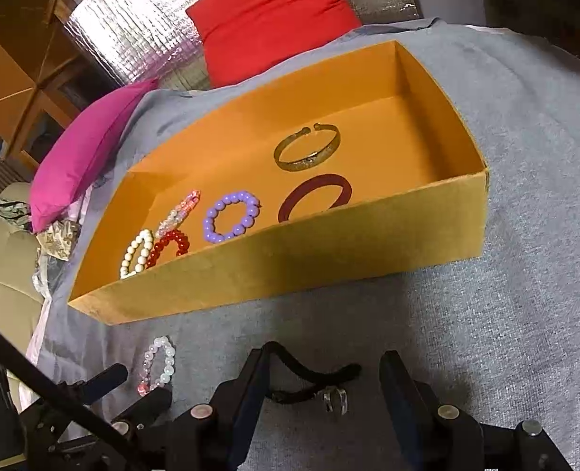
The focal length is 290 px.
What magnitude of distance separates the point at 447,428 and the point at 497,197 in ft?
0.481

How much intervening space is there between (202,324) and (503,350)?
19.5cm

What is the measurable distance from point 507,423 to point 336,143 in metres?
0.232

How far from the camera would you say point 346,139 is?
242 millimetres

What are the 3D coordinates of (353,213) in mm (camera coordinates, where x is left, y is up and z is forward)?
(-26, 9, 116)

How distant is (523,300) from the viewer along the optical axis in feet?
0.358

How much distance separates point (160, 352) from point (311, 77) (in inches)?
11.04

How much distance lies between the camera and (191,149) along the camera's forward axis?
12.98 inches

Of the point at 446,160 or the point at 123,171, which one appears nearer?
the point at 446,160

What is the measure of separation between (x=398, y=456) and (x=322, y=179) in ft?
0.606

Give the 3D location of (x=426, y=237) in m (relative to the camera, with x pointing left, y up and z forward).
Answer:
(-0.063, 0.000, 0.124)

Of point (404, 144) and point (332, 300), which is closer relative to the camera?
point (332, 300)

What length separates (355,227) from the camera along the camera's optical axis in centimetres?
12.3

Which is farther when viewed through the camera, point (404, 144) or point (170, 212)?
point (170, 212)

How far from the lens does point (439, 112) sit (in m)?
0.153

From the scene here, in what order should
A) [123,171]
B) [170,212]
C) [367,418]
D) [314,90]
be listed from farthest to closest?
[123,171], [170,212], [314,90], [367,418]

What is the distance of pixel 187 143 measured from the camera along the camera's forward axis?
12.70 inches

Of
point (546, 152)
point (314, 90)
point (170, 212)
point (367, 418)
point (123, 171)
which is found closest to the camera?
point (367, 418)

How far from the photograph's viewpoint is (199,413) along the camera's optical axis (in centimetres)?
6.9

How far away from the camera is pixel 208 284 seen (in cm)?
17.5

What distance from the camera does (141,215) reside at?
36.7 cm

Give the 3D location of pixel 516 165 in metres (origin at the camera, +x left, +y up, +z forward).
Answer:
(-0.149, 0.055, 0.150)

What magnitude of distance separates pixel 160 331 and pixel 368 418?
0.618 feet
